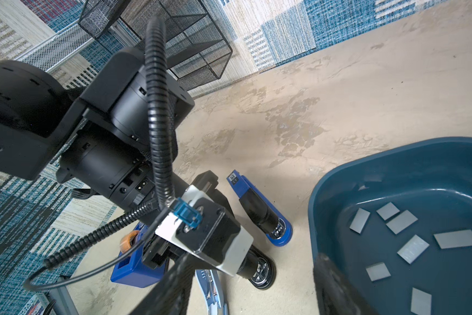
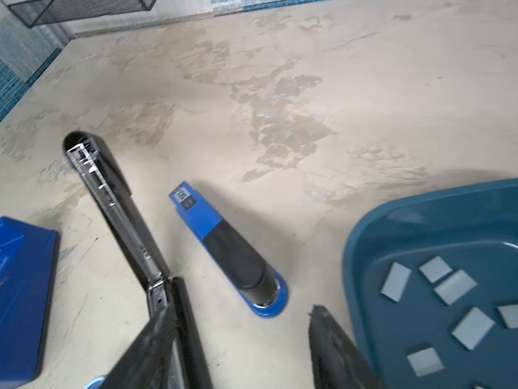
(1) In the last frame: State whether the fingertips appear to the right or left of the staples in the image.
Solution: left
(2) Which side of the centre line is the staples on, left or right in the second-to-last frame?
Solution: right
